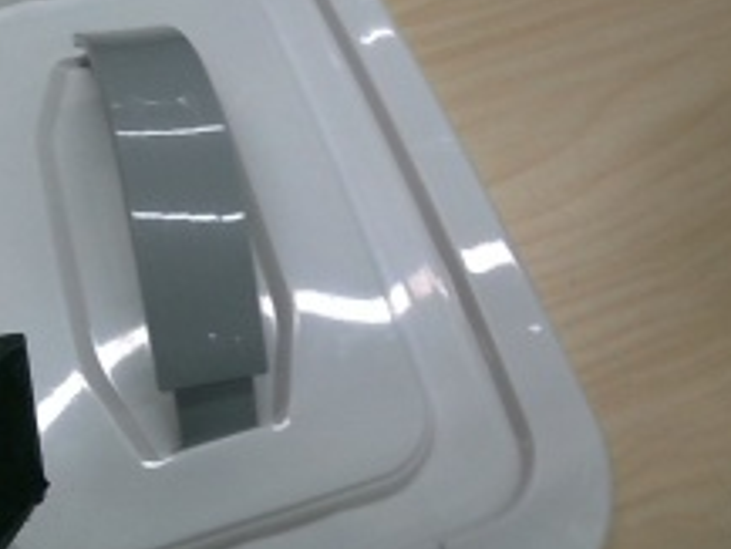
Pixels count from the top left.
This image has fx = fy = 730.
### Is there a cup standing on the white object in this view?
No, there is no cup on the white object.

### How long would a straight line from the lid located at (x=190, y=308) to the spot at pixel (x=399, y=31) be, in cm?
12.2

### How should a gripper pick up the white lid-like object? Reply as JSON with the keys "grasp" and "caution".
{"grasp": "Close around the middle of the raised grey strap, with one finger on each side, and lift straight up.", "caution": "Grip gently, as the shiny surface may be slippery."}

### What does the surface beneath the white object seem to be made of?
It seems to be made of light wood, or something with a wood-grain finish.

